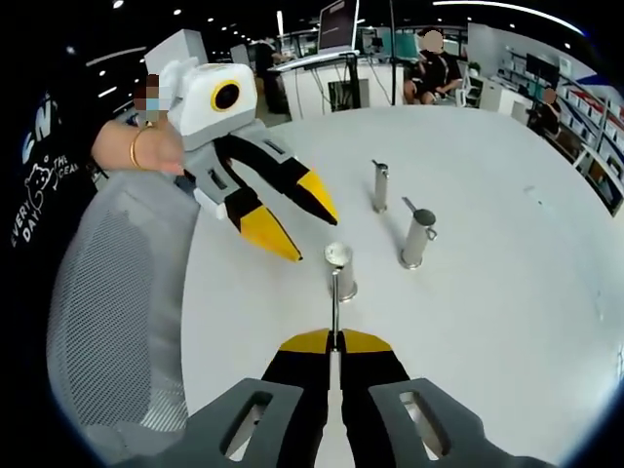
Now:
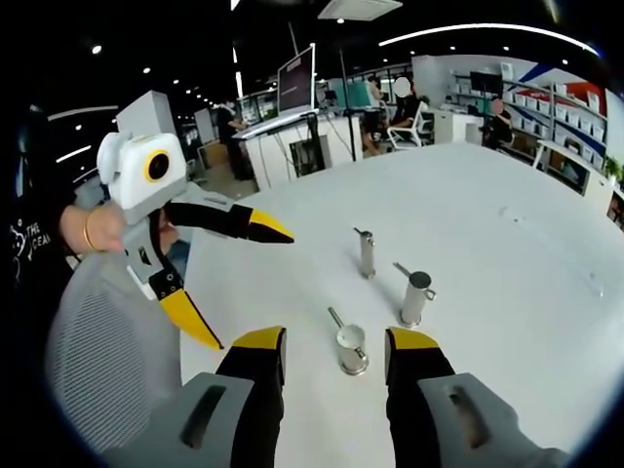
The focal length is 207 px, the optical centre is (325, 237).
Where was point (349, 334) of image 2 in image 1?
[338, 250]
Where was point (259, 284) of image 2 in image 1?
[275, 204]
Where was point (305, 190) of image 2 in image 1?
[337, 124]
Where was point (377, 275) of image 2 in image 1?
[388, 210]
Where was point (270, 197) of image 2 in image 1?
[301, 127]
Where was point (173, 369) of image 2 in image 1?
[180, 282]
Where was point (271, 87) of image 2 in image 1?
[315, 27]
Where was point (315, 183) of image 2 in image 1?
[347, 119]
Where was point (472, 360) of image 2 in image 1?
[461, 322]
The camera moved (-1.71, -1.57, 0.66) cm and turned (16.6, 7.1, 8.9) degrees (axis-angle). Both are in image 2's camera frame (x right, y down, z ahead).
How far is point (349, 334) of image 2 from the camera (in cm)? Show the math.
Match in image 1: (338, 250)
Lens distortion: too large to triangulate
Depth ~ 12.6 cm
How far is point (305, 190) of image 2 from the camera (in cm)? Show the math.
Match in image 1: (337, 124)
Lens distortion: too large to triangulate
Depth ~ 48.7 cm
